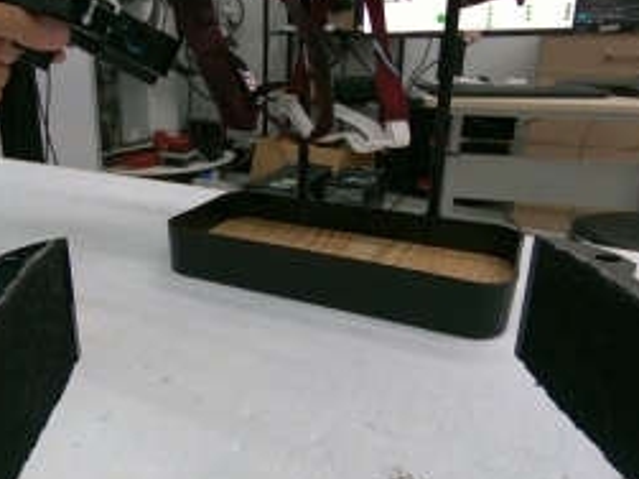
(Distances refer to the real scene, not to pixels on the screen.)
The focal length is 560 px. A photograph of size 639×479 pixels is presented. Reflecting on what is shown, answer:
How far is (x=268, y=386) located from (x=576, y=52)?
7.849 feet

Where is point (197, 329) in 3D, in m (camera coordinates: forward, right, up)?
(0.269, -0.061, -0.045)

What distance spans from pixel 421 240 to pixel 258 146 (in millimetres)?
2524

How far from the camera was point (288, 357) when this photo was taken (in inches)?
9.92

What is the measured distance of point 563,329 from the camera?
9.5 cm

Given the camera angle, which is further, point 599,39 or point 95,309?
point 599,39

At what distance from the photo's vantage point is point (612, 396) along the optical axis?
8.5 cm

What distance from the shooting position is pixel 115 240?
0.383 meters

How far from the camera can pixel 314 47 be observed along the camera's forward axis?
328mm

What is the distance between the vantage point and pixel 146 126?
3.029m

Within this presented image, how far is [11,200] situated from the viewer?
1.543 ft

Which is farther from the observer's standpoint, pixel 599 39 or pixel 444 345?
pixel 599 39

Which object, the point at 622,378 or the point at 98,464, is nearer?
the point at 622,378

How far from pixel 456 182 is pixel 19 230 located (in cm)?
166.0

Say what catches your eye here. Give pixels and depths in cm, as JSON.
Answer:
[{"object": "tray", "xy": [337, 276], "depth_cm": 29.3}]

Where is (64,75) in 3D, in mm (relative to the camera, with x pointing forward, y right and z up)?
(2267, -1099, 713)

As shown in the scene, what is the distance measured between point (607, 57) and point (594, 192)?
2.274 feet

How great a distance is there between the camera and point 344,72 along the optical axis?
10.458 feet
